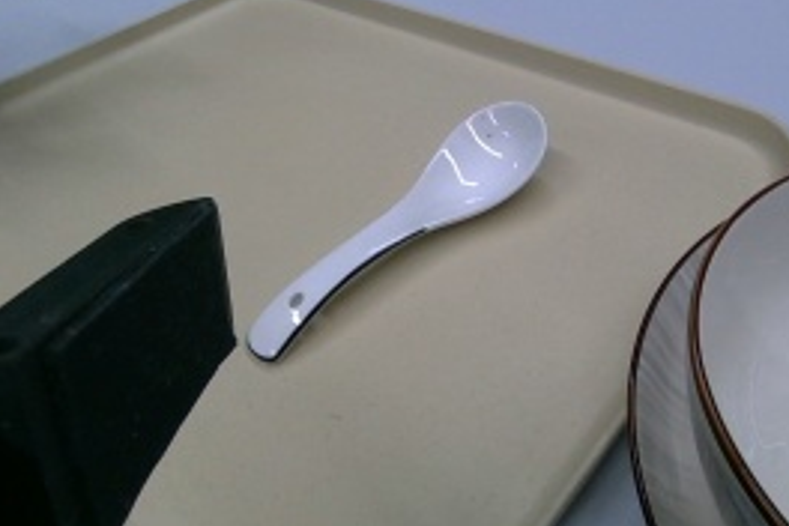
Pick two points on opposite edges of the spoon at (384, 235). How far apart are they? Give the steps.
Physical span: about 13.8 cm
Edge pixels: (249, 337), (543, 117)
Span in pixels = sqrt((543 - 249)^2 + (337 - 117)^2) = 367 px
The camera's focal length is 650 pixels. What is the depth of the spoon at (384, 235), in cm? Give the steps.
Depth = focal length * physical span / span in pixels = 650 * 13.8 / 367 = 24.4 cm
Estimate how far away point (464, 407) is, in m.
0.189
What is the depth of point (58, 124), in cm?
33.6
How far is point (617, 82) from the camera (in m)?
0.296
